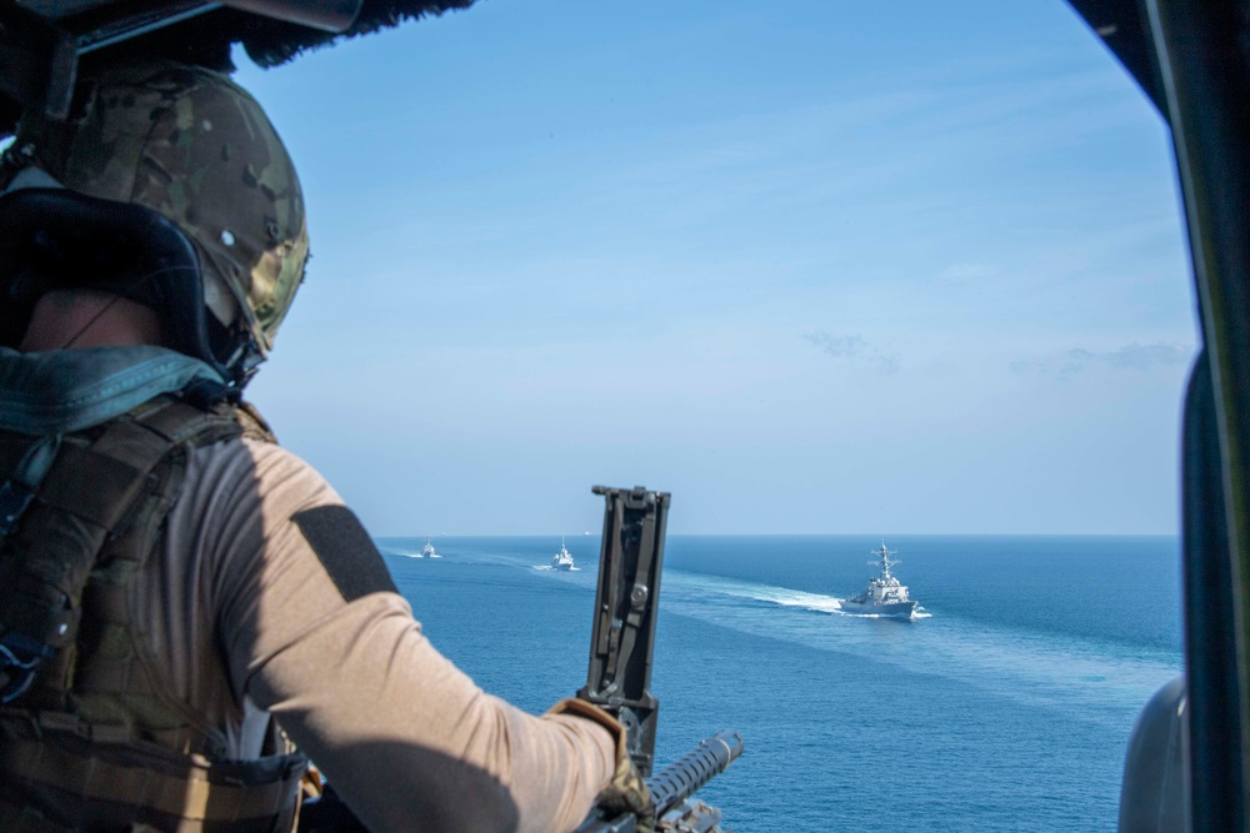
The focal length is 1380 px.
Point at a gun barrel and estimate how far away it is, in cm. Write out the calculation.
Position in the image: (694, 769)
Edges: (653, 799), (740, 734)
Size in the image = sqrt((740 - 653)**2 + (799 - 734)**2) = 109 px
Actual size ~ 17.9 cm
Depth = focal length * actual size / size in the image = 1380 * 17.9 / 109 = 226.6 cm
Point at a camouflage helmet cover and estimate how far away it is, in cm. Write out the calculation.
Position in the image: (193, 175)
Edges: (90, 88), (303, 270)
Size in the image = sqrt((303 - 90)**2 + (270 - 88)**2) = 280 px
Actual size ~ 23.8 cm
Depth = focal length * actual size / size in the image = 1380 * 23.8 / 280 = 117.3 cm
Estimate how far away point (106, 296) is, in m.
1.119
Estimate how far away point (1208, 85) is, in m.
0.882
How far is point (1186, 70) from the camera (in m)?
0.884
